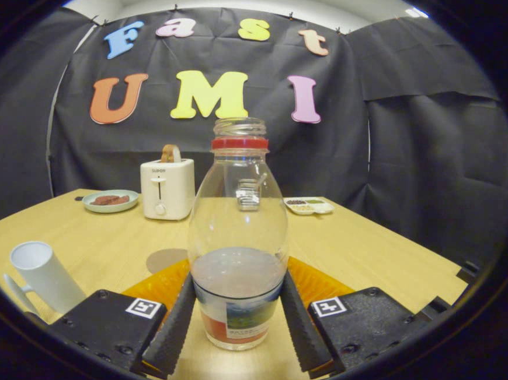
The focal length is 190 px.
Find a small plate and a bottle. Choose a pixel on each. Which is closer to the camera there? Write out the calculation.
Small plate: at (100, 209), depth ≈ 43.2 cm
Bottle: at (238, 251), depth ≈ 9.3 cm
Comparison: 9.3 < 43.2
Closer to the camera: bottle
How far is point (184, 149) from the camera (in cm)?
76.4
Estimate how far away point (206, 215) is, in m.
0.099
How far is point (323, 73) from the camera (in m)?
0.786
